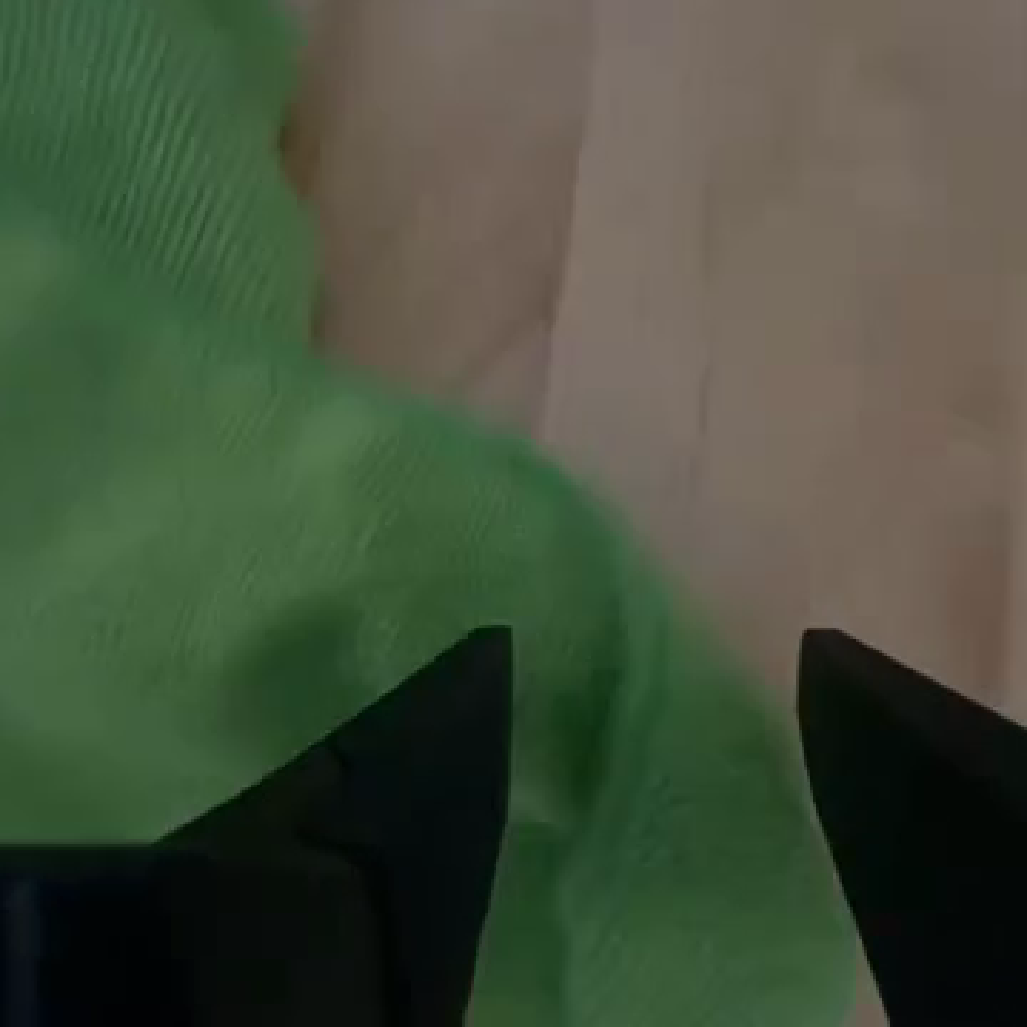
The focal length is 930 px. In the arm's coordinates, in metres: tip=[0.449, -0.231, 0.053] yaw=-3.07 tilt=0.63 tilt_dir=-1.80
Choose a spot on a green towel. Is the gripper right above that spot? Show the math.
Green towel: at (78, 543)
Going straight down, the gripper lands at: (596, 704)
Error right in the picture ≈ -0.080 m
Error up in the picture ≈ 0.022 m
Picture right, in the arm's axes = (cos(yaw), sin(yaw)) = (cos(-3.07), sin(-3.07)) = (-0.997, -0.072)
Picture up, in the arm's axes = (-sin(yaw), cos(yaw)) = (0.072, -0.997)
Move = error right * picture right + error up * picture up = -0.080 * (-0.997, -0.072) + 0.022 * (0.072, -0.997) = (0.081, -0.016) m
Goal = tip + move = (0.449, -0.231) + (0.081, -0.016) = (0.530, -0.247) m
Length of the move = sqrt(0.081^2 + (-0.016)^2) = 0.083 m
Lined up (within 0.02 m)? 0.083 >= 0.02, so no
